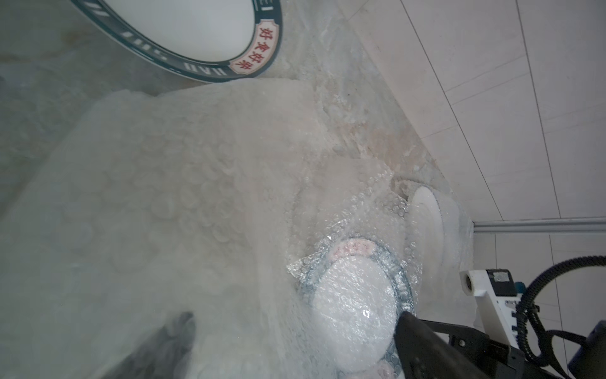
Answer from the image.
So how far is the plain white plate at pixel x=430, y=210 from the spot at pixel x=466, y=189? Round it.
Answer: 0.28 metres.
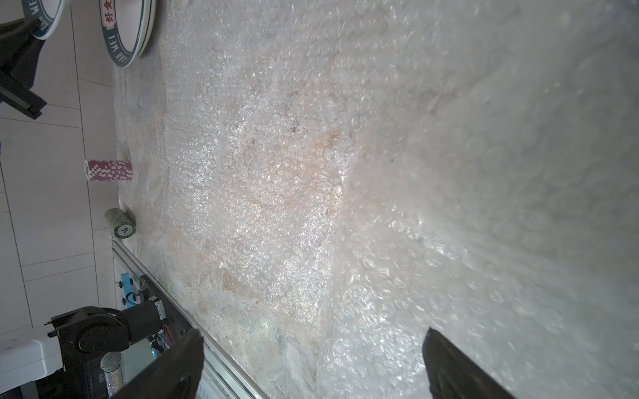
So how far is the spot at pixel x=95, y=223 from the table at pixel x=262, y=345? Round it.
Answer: 0.61 metres.
